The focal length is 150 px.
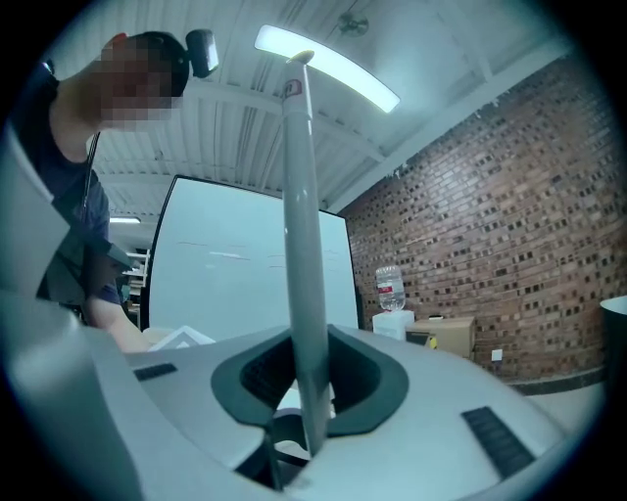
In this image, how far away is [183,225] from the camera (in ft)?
1.829

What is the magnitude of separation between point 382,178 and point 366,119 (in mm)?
783

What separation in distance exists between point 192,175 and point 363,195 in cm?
281.5

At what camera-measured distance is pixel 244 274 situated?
0.664 metres

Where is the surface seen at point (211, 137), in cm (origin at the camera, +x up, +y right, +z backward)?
(137.6, -127.4, -138.5)

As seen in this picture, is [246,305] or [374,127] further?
[374,127]

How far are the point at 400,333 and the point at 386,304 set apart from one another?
0.294 m

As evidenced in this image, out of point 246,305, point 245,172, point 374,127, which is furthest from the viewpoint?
point 245,172

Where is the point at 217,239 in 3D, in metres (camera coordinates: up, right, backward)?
(0.034, -0.456, -0.635)

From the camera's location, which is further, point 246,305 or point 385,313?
point 385,313

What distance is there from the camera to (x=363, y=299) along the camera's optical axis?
6.303 feet

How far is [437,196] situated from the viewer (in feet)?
3.815

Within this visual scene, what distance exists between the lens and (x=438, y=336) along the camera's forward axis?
0.791m

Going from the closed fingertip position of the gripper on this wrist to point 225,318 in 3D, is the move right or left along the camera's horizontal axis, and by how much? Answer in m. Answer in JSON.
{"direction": "left", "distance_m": 0.373}

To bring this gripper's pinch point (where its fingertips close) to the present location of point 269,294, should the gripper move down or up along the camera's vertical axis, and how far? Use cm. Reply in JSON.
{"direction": "down", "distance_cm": 18.7}

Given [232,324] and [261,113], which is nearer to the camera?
[232,324]

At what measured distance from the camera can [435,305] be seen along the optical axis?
110.2 cm

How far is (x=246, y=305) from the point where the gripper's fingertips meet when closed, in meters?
0.638

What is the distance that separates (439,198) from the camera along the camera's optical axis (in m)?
1.146

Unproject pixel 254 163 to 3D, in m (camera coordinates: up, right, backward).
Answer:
(1.227, -0.860, -1.941)

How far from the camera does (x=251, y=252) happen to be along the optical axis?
713 millimetres

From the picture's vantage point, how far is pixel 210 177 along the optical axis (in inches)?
80.44

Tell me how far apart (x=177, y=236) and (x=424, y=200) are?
78.40 inches

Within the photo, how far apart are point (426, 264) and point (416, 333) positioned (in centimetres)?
66.6

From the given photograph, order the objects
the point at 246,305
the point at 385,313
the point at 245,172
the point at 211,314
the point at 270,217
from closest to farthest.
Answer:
the point at 211,314 → the point at 246,305 → the point at 270,217 → the point at 385,313 → the point at 245,172

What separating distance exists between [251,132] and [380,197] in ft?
6.046

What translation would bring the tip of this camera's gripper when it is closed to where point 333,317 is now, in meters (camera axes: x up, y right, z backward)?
(-0.399, 0.142, -0.768)
